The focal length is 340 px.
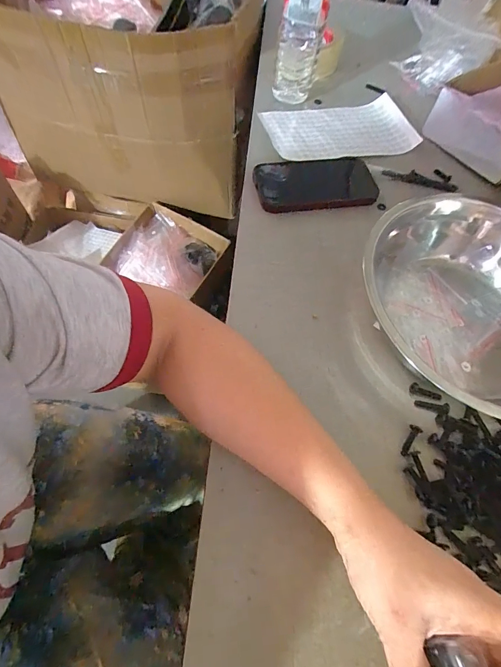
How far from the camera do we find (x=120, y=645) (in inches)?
16.10

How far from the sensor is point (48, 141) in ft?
2.458

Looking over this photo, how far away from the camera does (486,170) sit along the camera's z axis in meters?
0.510

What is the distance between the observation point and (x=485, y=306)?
1.352 feet

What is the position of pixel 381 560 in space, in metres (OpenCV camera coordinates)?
(0.080, 0.140, 0.216)

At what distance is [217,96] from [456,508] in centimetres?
71.8

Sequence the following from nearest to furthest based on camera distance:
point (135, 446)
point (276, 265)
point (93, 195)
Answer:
point (276, 265), point (135, 446), point (93, 195)

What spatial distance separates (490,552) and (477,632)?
12.4cm

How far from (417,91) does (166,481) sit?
2.512 ft

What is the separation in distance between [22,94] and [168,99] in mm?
302

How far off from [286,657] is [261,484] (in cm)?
11.7

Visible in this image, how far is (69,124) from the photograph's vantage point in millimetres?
676

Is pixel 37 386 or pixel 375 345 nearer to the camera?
pixel 37 386

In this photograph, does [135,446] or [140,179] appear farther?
[140,179]

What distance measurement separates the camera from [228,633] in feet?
0.843

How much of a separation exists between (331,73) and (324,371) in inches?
23.44

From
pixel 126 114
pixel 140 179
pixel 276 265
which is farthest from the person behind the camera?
pixel 140 179

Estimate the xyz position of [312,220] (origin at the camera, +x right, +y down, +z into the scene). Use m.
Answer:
(0.078, -0.147, 0.445)

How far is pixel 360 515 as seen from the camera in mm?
228

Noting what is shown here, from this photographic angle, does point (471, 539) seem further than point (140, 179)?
No

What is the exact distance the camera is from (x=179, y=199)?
871 millimetres

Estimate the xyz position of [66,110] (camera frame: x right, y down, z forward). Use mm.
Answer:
(-357, -431, 643)

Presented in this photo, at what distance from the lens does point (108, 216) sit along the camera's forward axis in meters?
0.947
